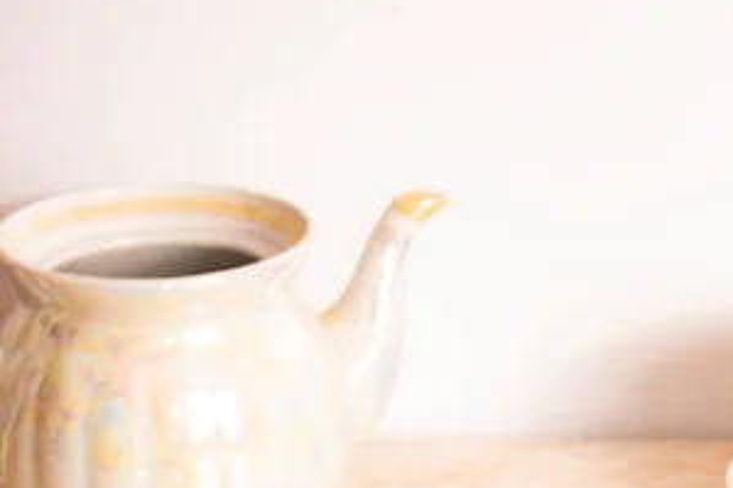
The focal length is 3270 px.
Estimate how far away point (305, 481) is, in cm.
108.5
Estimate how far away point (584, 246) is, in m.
1.22
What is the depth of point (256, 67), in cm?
119.1
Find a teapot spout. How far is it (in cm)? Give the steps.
Position in the image: (376, 312)
Edges: (349, 437), (405, 192)
Apparent size = sqrt((405 - 349)**2 + (437 - 192)**2) = 251 px
Physical size ~ 8.6 cm
Depth = focal length * physical size / apparent size = 3270 * 8.6 / 251 = 112.0 cm
